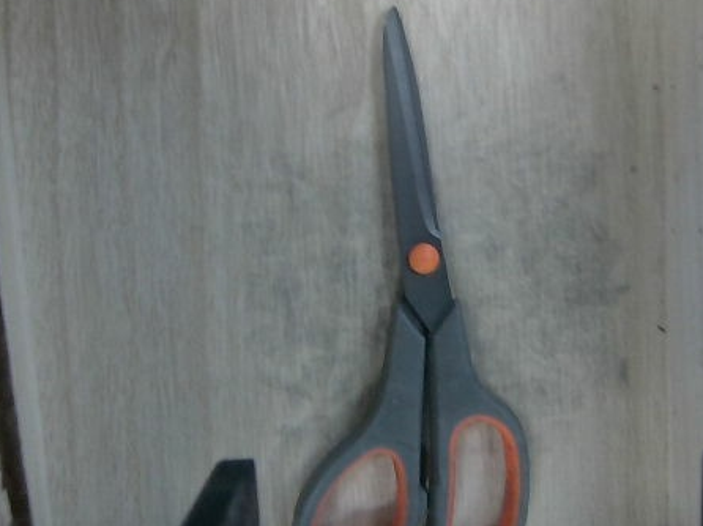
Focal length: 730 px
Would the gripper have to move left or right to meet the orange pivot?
Left.
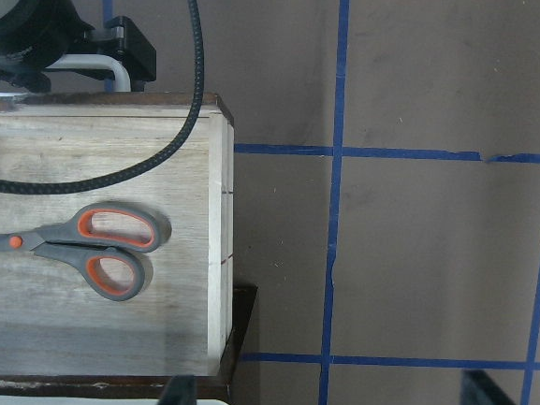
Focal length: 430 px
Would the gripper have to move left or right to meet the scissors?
Left.
